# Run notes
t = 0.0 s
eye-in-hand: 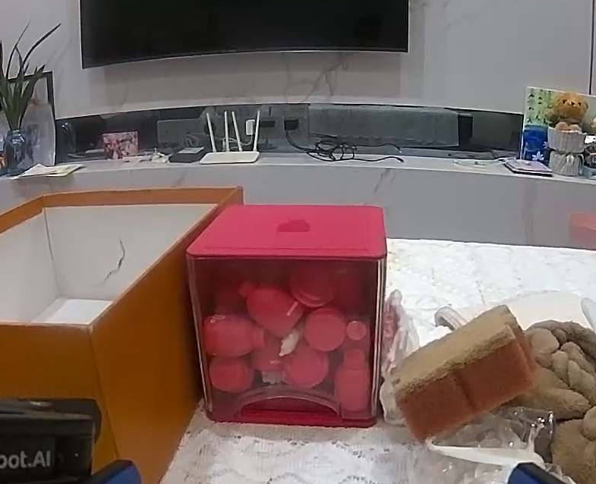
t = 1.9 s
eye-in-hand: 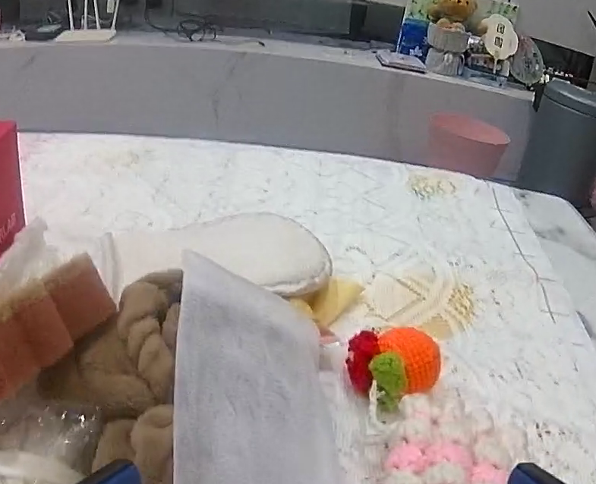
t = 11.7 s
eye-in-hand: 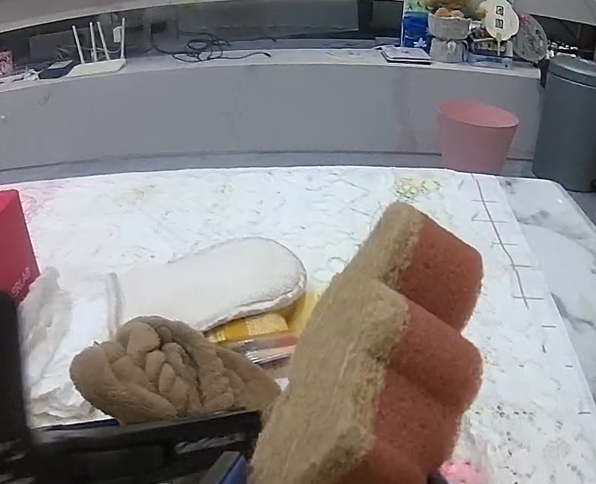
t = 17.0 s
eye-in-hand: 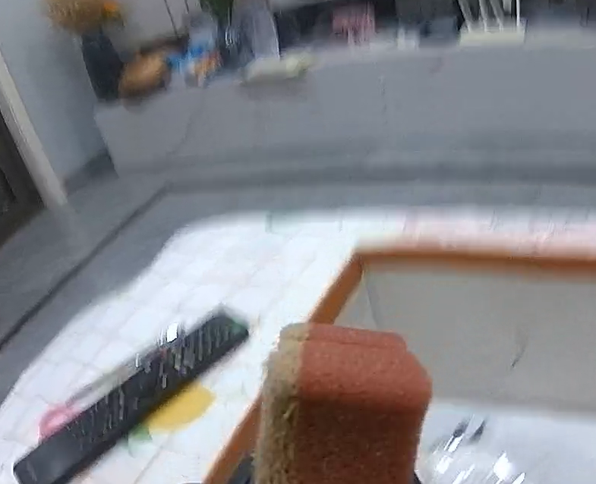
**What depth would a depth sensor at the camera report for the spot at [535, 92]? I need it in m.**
About 1.46 metres

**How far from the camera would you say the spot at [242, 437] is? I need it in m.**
About 0.21 metres

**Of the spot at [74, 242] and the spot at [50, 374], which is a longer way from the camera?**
The spot at [74, 242]

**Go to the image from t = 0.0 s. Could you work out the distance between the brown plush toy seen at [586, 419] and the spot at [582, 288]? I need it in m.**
About 0.34 metres

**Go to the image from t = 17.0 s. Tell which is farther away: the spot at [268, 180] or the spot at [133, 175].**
The spot at [133, 175]

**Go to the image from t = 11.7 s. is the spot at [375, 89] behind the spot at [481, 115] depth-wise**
Yes

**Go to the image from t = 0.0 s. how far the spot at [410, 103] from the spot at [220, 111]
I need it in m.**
About 0.68 metres

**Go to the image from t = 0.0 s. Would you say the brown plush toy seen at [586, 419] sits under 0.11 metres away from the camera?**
No

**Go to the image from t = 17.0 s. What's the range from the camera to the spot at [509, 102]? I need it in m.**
About 1.51 metres

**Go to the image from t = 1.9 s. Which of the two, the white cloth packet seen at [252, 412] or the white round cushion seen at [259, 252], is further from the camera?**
The white round cushion

